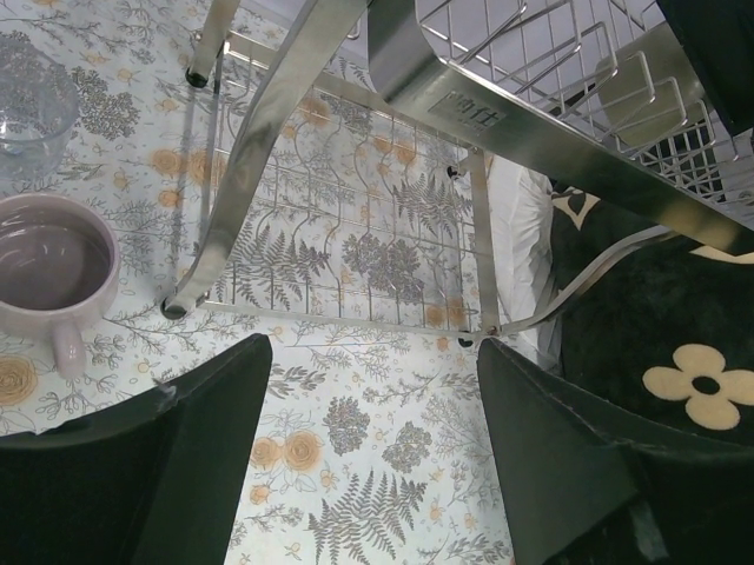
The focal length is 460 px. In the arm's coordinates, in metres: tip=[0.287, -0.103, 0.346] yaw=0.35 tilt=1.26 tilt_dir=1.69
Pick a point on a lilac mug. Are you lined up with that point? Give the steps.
Lilac mug: at (59, 250)
Spot straight below the gripper: (161, 403)
Gap right in the picture ≈ -0.099 m
Gap up in the picture ≈ 0.122 m
Picture right, in the arm's axes = (cos(yaw), sin(yaw)) = (cos(0.35), sin(0.35)) = (0.939, 0.343)
Picture up, in the arm's axes = (-sin(yaw), cos(yaw)) = (-0.343, 0.939)
Move = gap right × picture right + gap up × picture up = -0.099 × (0.939, 0.343) + 0.122 × (-0.343, 0.939) = (-0.135, 0.081) m
Target = tip + move = (0.287, -0.103) + (-0.135, 0.081) = (0.152, -0.022) m
Distance to move = √((-0.135)² + 0.081²) = 0.157 m
Lined up (within 0.02 m)? 0.157 ≥ 0.02, so no
